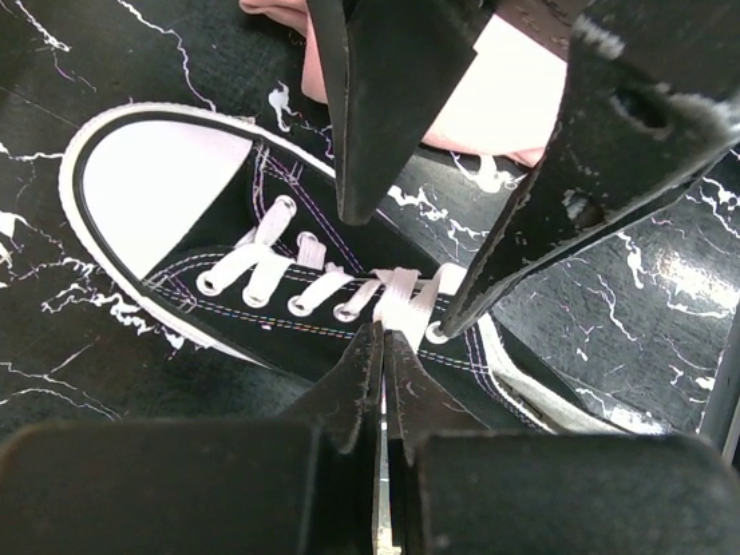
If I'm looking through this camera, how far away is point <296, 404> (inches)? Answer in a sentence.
The estimated depth of point <296, 404> from the camera is 3.5 inches.
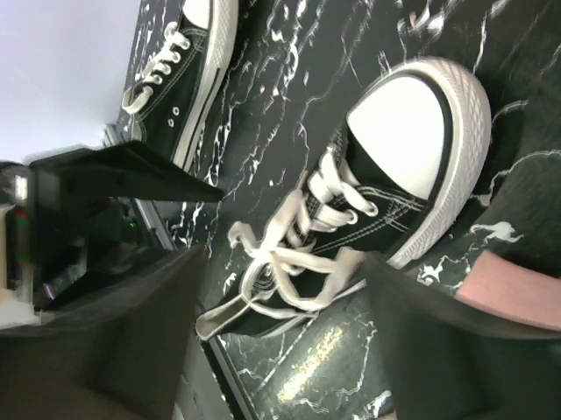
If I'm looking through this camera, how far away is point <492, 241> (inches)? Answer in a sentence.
The estimated depth of point <492, 241> from the camera is 7.1 inches.
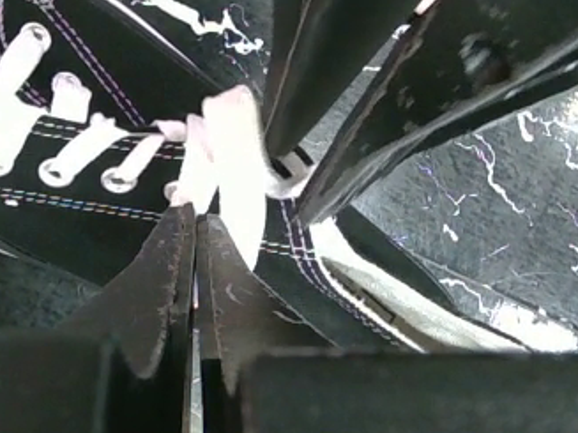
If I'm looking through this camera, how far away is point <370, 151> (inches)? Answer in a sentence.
The estimated depth of point <370, 151> from the camera is 5.3 inches.
